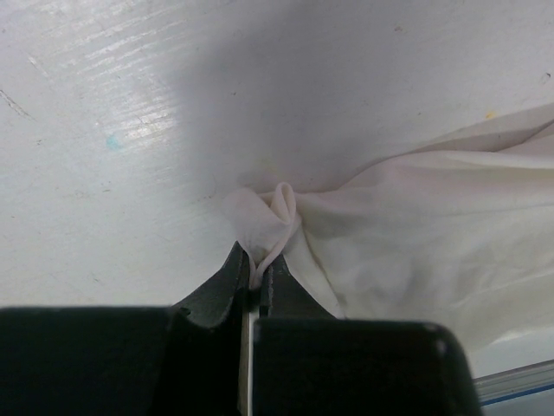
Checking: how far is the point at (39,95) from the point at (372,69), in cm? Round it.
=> 11 centimetres
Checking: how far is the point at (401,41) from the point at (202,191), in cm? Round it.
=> 9 centimetres
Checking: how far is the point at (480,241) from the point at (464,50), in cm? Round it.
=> 10 centimetres
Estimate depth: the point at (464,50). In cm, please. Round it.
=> 11 centimetres
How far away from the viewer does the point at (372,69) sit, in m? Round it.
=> 0.11 metres
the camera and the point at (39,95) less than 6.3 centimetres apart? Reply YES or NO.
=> NO
